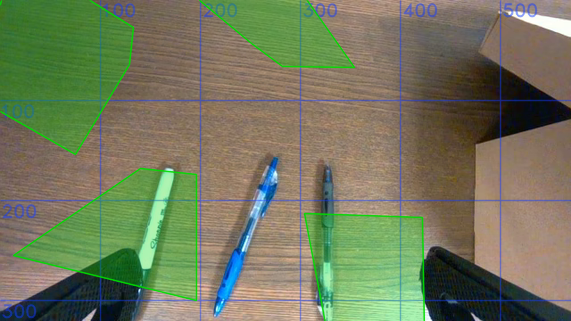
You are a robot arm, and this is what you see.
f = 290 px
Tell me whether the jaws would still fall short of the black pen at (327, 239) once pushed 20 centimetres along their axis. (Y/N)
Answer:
N
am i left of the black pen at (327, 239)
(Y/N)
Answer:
Y
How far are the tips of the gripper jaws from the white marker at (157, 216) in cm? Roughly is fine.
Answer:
19 centimetres
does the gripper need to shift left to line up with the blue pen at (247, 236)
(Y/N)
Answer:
Y
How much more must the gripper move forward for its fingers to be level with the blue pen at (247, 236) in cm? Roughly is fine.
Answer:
13 centimetres
